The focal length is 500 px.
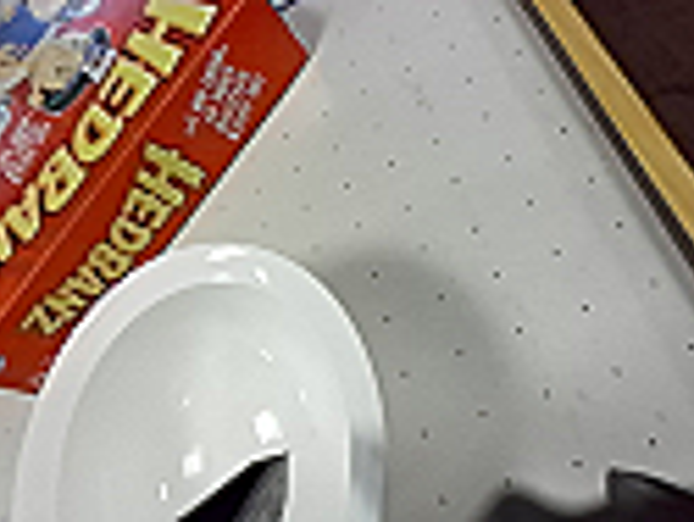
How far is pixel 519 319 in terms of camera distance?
0.19 metres

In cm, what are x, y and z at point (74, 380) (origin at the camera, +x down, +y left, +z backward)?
(4.6, 10.5, -19.9)

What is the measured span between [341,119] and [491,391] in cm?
15.8

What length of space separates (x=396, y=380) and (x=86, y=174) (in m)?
0.19

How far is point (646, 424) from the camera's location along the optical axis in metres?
0.16

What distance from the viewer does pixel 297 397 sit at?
0.697 ft

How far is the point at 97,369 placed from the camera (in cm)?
20.0

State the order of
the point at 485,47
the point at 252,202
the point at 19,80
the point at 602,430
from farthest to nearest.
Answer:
the point at 19,80 → the point at 252,202 → the point at 485,47 → the point at 602,430

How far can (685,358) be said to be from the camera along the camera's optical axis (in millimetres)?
163

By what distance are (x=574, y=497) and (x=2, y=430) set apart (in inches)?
12.75

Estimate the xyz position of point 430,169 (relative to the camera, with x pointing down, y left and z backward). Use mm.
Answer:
(-43, -39, -232)

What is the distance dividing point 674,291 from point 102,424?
0.724 feet

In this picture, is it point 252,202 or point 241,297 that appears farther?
point 252,202

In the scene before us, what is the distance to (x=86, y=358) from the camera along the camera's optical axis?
200mm

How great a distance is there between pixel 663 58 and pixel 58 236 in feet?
3.46

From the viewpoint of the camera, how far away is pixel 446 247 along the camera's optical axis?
0.709 ft

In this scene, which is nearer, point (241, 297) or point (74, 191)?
point (241, 297)

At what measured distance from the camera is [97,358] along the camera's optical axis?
199mm

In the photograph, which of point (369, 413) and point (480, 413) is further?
point (480, 413)

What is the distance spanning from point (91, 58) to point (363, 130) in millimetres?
173

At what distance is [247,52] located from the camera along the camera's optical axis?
0.889 feet

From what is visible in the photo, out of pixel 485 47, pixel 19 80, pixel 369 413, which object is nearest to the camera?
pixel 369 413

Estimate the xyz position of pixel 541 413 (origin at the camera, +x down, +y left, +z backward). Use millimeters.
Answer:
(56, -71, -179)
